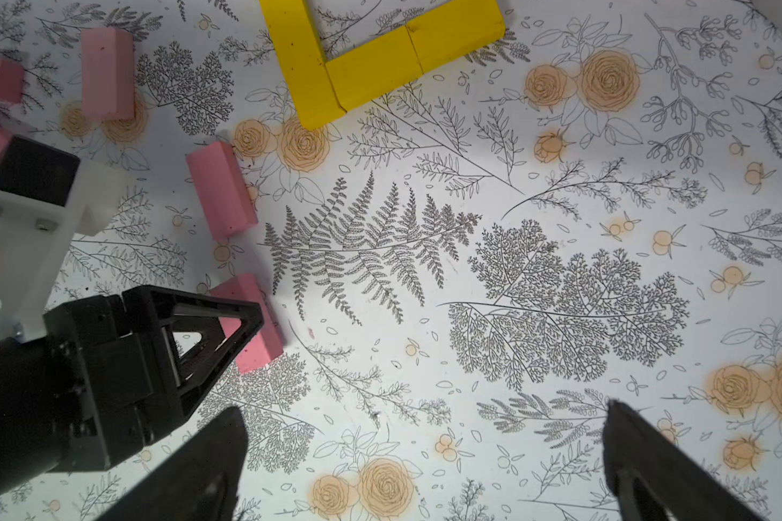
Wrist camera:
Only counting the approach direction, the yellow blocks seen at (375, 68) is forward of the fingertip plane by 0.202 m.
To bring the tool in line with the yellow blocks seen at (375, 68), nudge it left.
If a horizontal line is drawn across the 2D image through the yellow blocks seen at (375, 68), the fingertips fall below it.
